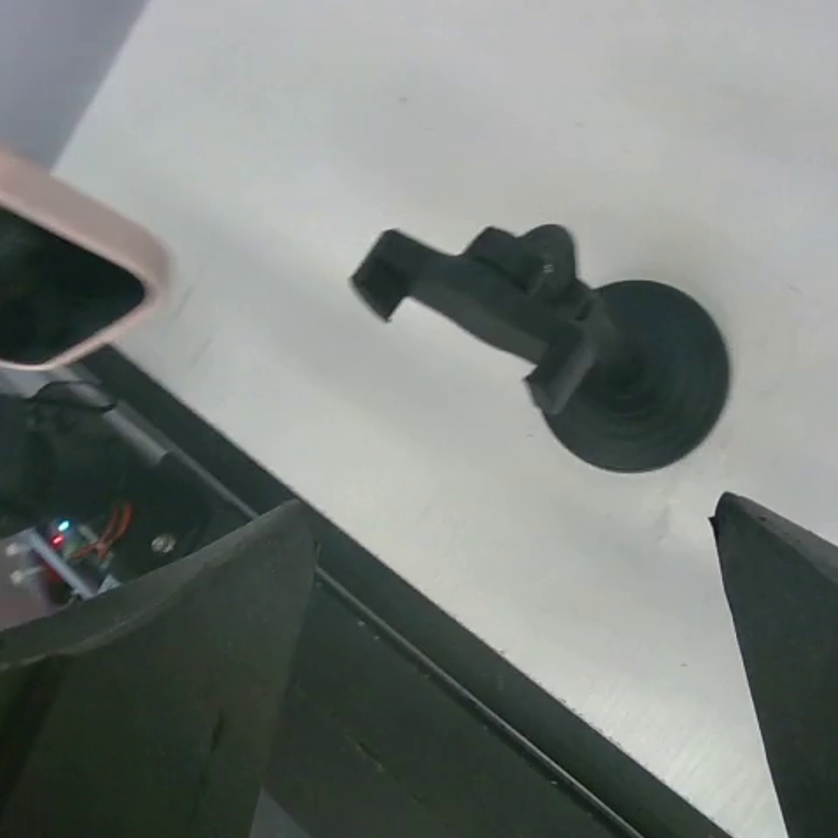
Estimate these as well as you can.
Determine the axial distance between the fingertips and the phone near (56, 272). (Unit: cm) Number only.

4.3

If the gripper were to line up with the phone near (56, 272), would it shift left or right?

left

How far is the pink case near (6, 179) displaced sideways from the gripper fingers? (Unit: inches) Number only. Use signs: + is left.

3.9

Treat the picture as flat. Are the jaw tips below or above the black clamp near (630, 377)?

below

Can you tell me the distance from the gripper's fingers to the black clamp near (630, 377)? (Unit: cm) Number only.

24.8

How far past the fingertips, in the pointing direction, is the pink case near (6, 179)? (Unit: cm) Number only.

4.1

